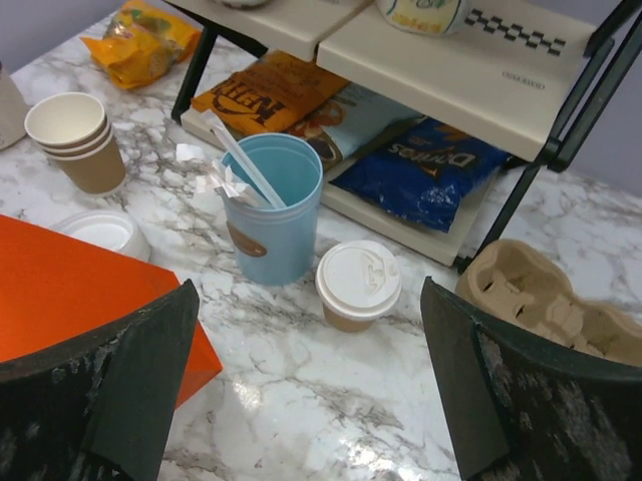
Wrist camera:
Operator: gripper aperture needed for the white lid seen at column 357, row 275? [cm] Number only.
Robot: 8.3
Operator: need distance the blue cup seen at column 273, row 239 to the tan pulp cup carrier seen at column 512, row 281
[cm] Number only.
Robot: 29.1
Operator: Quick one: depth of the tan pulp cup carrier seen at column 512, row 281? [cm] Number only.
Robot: 47.3
